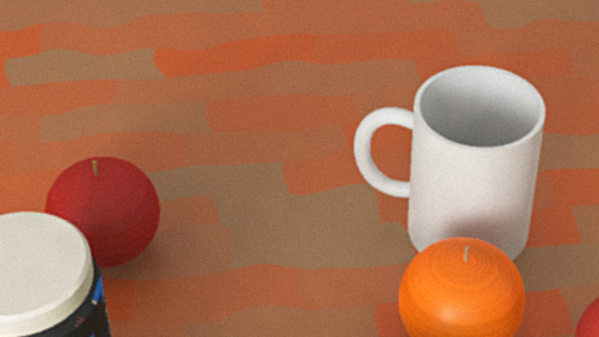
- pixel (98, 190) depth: 774 mm
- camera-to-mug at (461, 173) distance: 749 mm
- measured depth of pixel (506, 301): 715 mm
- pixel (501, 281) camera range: 717 mm
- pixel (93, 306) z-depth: 643 mm
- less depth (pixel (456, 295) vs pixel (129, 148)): Pixel (456, 295)
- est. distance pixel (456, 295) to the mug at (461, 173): 77 mm
